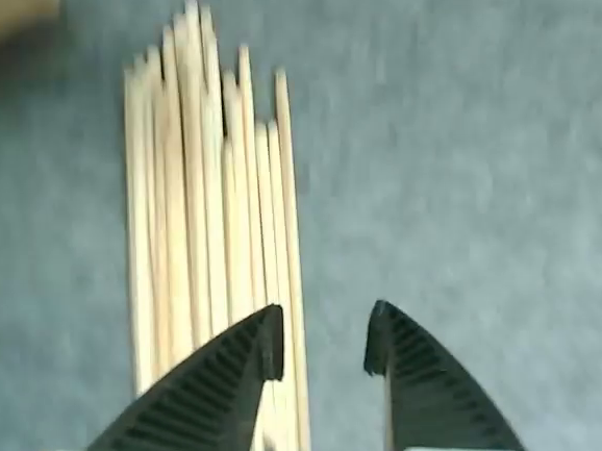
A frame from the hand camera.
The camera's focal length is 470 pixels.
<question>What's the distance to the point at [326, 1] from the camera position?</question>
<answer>approximately 21.3 cm</answer>
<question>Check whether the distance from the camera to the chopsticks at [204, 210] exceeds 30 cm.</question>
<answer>no</answer>
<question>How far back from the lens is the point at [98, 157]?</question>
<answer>approximately 21.4 cm</answer>
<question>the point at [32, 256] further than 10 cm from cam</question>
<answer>yes</answer>
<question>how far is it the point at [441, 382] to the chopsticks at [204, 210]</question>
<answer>approximately 14.2 cm</answer>
